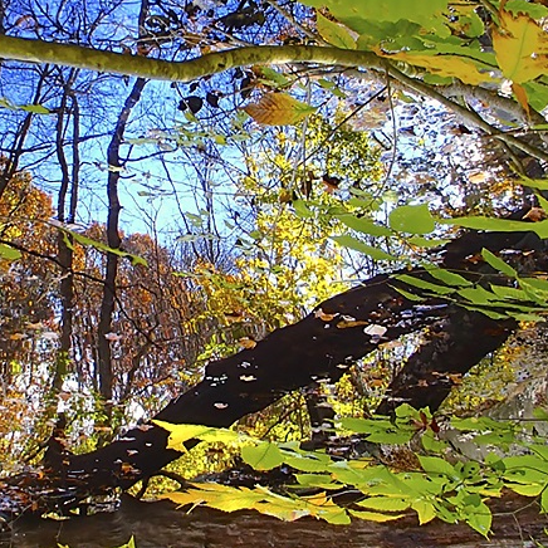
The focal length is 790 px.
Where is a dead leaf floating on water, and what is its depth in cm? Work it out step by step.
Position in the image: (278, 109)
Edge pixels: (243, 109), (312, 111)
Size in the image = √((312 - 243)² + (111 - 109)²) = 69 px
Physical size ≈ 8.4 cm
Depth = focal length × physical size / size in the image = 790 × 8.4 / 69 = 96.2 cm
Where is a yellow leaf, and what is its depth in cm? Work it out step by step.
Position in the image: (443, 64)
Edge pixels: (377, 50), (493, 77)
Size in the image = √((493 - 377)² + (77 - 50)²) = 119 px
Physical size ≈ 8.1 cm
Depth = focal length × physical size / size in the image = 790 × 8.1 / 119 = 53.8 cm
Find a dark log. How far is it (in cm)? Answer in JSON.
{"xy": [411, 536], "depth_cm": 280.7}
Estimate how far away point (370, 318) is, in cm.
386.9
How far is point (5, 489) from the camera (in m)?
3.79
